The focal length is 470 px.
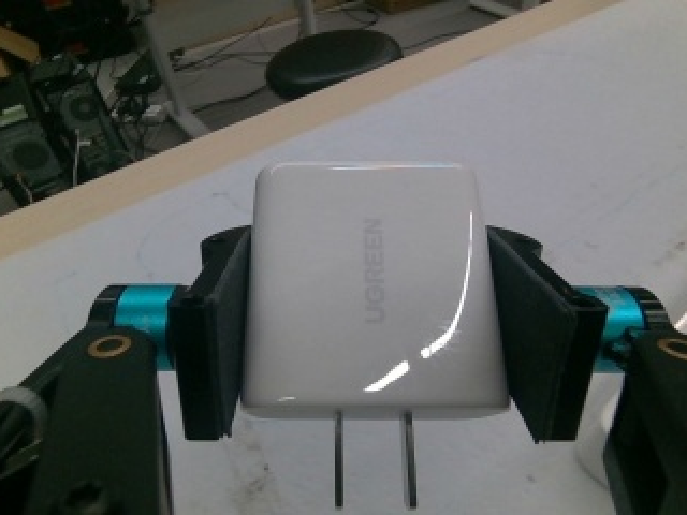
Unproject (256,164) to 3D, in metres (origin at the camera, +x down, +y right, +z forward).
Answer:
(-0.071, -0.067, 0.353)

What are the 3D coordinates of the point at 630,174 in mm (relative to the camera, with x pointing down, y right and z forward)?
(-53, 184, 306)

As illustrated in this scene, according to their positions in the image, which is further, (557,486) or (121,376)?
(557,486)

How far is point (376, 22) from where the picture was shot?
7.626ft

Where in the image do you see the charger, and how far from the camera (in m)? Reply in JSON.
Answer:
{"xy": [368, 305], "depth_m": 0.092}

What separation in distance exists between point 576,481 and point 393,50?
101.9cm

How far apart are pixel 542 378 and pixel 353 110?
0.358m

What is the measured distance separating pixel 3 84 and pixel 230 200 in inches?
57.20

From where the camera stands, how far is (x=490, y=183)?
312mm

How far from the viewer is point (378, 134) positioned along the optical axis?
366 millimetres

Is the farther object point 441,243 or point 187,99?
point 187,99

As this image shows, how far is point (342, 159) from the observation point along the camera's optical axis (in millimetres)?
345

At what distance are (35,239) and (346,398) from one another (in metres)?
0.332

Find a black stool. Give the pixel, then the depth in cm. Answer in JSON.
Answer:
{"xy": [333, 59], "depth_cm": 101.9}

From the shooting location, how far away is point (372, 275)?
0.095 meters

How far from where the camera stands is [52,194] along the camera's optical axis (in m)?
1.275

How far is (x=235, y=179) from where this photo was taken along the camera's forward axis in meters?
0.340

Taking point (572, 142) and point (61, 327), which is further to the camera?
point (572, 142)

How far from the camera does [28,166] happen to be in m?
1.216
